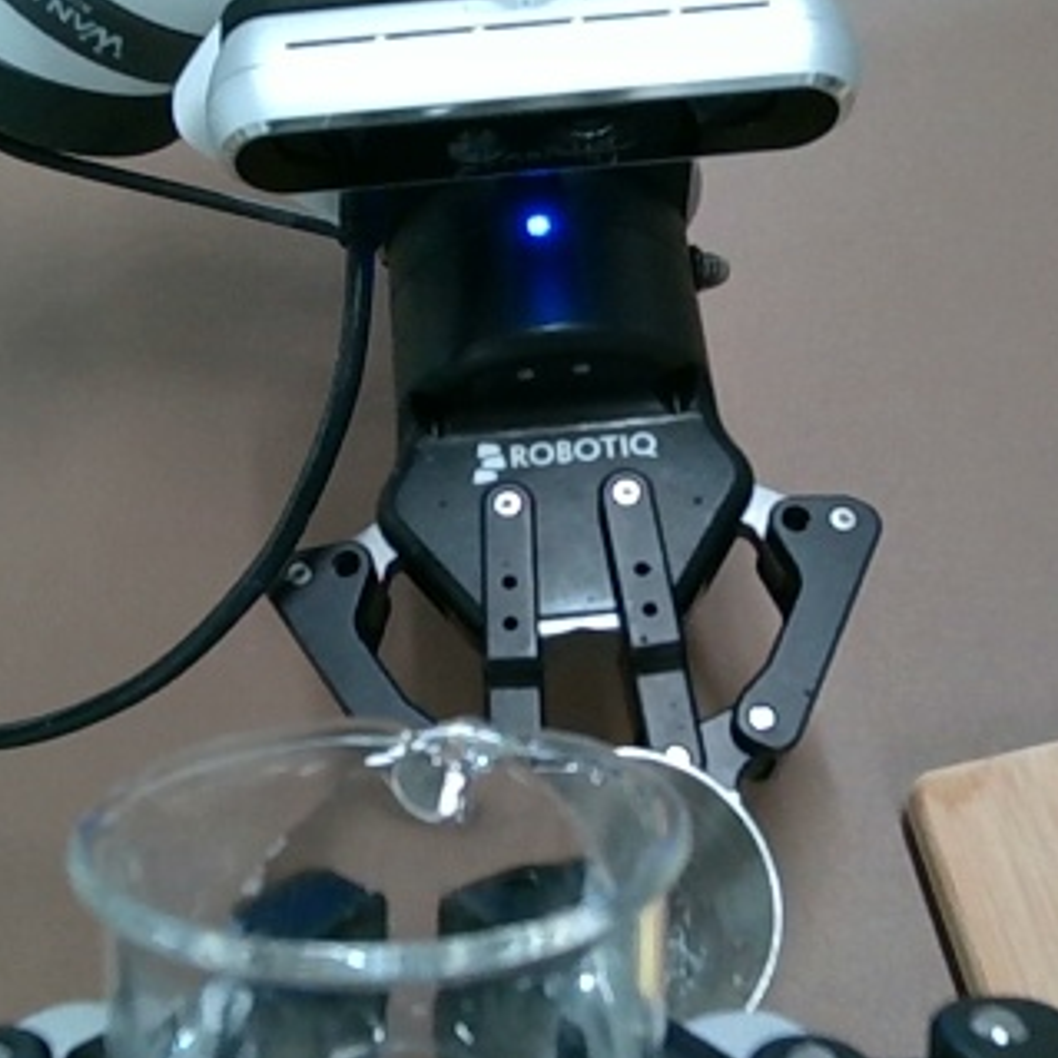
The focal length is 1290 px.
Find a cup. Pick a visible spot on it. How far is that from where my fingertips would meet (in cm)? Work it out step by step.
Where the fingertips would meet: pixel (441, 940), depth ≈ 16.4 cm
Cup: pixel (432, 1046), depth ≈ 10.9 cm
Ahead = object depth - fingertip depth = 10.9 - 16.4 = -5.5 cm
Right of the fingertips ≈ 0.3 cm
Down from the fingertips ≈ -1.1 cm
Distance = √(ahead² + right² + down²) = √((-5.5)² + 0.3² + (-1.1)²) = 5.6 cm
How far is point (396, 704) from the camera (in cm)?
24.1
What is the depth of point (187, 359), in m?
0.454
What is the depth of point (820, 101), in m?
0.206
